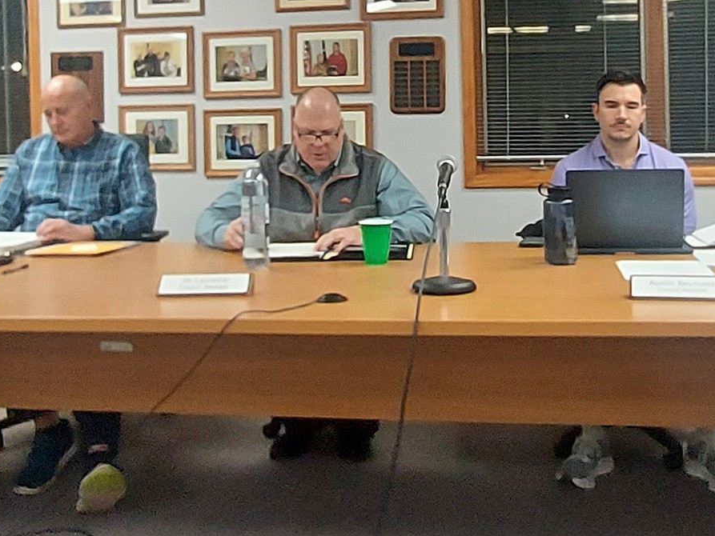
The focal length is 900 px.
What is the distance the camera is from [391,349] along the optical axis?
159 centimetres

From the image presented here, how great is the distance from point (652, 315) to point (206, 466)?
1441 millimetres

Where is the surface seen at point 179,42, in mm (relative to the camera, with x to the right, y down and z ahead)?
(-764, -972, 3852)

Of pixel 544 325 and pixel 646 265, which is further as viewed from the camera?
pixel 646 265

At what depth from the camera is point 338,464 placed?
2.41m

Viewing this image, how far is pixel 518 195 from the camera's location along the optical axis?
376 centimetres

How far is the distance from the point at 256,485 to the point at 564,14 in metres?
2.51

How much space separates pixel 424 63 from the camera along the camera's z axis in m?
3.71

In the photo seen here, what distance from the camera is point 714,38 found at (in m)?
3.74

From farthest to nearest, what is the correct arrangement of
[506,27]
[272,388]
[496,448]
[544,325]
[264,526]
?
1. [506,27]
2. [496,448]
3. [264,526]
4. [272,388]
5. [544,325]

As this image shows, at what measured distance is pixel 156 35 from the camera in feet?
12.7

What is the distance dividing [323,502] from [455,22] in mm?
2268

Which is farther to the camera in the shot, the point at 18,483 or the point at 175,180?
the point at 175,180

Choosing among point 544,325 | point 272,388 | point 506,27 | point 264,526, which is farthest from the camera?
point 506,27

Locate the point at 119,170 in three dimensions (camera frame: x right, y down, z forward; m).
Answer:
(-0.78, -0.32, 2.94)

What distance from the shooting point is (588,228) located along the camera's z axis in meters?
2.08

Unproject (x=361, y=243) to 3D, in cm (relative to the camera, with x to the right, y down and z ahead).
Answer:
(1, -6, 214)

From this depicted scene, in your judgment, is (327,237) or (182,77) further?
(182,77)

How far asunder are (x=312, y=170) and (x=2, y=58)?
219cm

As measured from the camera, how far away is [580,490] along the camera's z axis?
220cm

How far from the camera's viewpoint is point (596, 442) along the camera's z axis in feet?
7.53

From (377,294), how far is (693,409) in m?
0.56

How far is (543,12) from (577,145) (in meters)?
0.58
